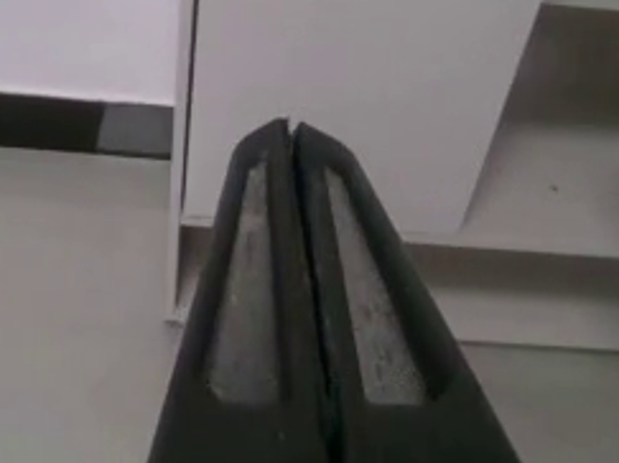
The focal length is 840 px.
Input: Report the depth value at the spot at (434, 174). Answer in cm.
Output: 61.8 cm
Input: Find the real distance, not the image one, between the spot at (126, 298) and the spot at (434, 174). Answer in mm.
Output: 290 mm
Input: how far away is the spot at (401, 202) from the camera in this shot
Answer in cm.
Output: 63.5 cm
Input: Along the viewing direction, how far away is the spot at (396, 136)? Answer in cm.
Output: 59.1 cm
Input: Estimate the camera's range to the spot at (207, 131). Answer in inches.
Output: 22.4 in
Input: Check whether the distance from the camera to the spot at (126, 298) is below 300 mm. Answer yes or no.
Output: no
